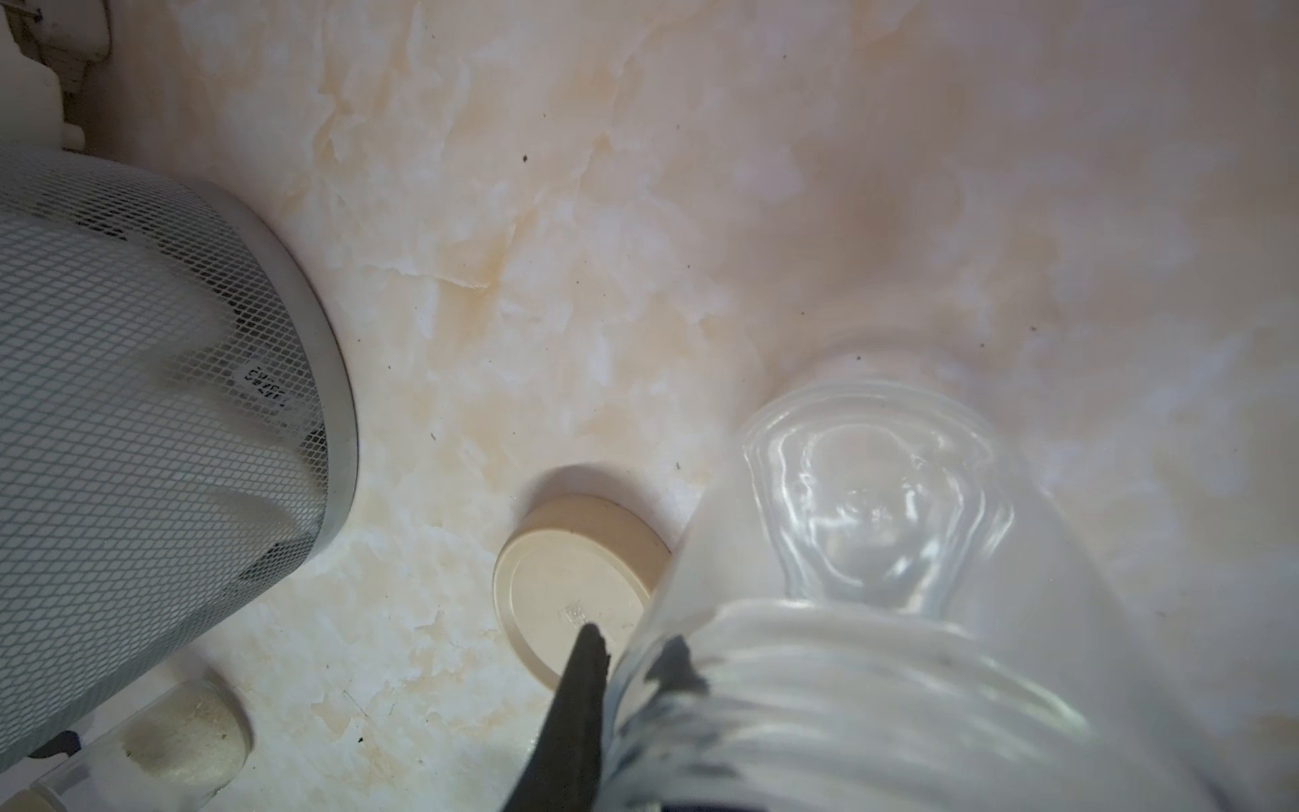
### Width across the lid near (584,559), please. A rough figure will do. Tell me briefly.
It's about 6 cm across.

